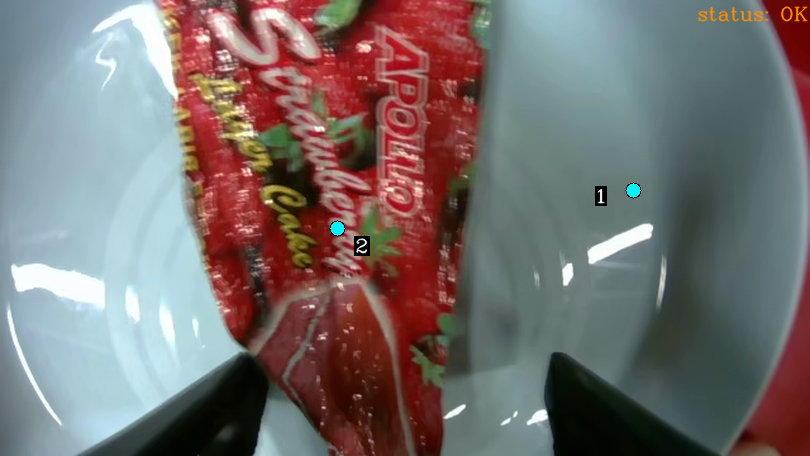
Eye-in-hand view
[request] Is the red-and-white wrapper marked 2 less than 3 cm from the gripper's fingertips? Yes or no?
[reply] no
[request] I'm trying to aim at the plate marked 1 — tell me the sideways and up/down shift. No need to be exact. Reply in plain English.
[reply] To center the plate marked 1 on the tool axis, the gripper moves 5 cm right and 4 cm up.
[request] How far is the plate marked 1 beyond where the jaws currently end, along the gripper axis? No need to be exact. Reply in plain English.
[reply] Ignoring sideways offset, the plate marked 1 is ahead of the fingertips along the tool axis by 2 cm.
